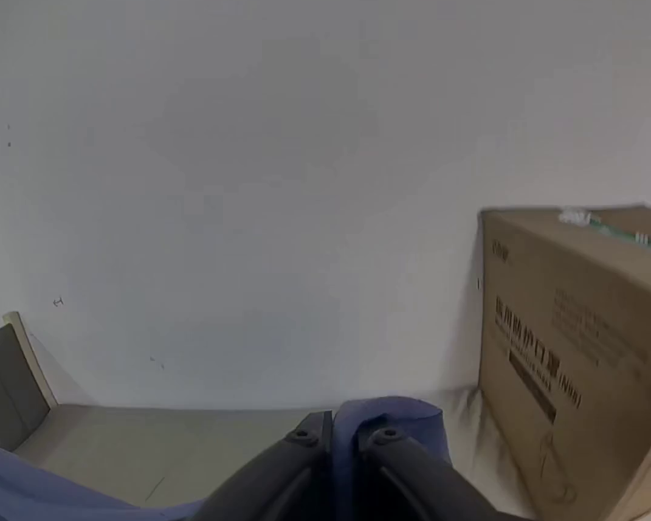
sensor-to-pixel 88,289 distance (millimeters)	868
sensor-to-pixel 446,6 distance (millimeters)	625
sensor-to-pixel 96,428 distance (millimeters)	851
